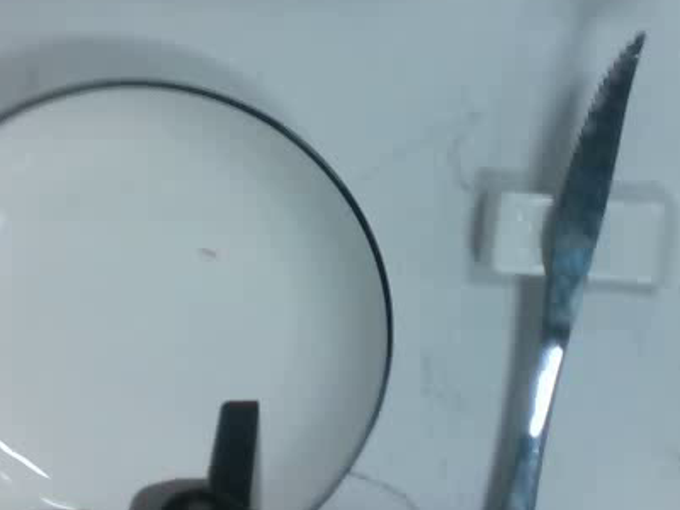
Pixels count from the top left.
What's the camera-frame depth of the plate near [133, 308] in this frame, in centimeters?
37.9
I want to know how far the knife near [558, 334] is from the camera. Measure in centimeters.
38.8
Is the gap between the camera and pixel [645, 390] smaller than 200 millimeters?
No.
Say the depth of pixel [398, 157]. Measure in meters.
0.385
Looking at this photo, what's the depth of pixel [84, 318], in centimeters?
37.8
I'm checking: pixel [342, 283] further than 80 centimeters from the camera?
No.
